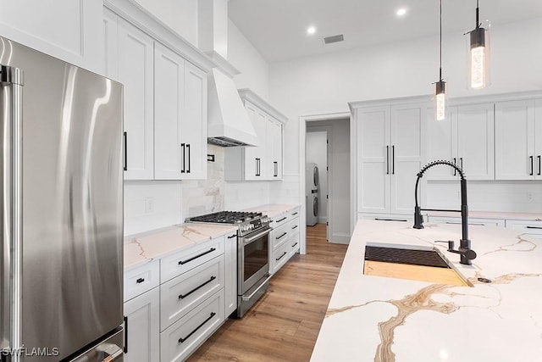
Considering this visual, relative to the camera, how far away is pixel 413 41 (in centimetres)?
433

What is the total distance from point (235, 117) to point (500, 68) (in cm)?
392

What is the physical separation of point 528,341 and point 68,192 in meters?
1.43

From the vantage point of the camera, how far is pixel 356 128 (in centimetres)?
417

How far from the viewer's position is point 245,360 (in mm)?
2059

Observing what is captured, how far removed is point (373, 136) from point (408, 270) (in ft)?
9.57

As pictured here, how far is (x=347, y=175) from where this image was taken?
5.69m

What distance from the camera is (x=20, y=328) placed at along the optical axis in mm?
823

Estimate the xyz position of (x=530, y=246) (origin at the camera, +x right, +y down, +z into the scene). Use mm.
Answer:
(1616, 406, 1718)

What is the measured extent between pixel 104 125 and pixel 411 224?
2.59 m

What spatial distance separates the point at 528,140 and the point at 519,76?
98 cm

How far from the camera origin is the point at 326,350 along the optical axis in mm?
675

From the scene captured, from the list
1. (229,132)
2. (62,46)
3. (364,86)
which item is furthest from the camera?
(364,86)

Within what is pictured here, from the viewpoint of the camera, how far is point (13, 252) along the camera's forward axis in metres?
0.81

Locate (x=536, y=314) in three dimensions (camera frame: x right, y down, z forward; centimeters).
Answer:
(82, 41, 85)

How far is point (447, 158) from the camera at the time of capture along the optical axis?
12.9 feet

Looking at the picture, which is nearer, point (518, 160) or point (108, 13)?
point (108, 13)

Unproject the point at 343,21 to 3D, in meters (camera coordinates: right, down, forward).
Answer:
(1.02, -2.23, 3.87)

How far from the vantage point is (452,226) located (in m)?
2.45

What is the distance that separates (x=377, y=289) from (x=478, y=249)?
1.01m

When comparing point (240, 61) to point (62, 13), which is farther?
point (240, 61)

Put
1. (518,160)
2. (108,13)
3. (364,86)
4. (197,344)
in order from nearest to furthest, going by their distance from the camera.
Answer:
(108,13), (197,344), (518,160), (364,86)

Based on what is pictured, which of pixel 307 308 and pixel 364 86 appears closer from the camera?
pixel 307 308
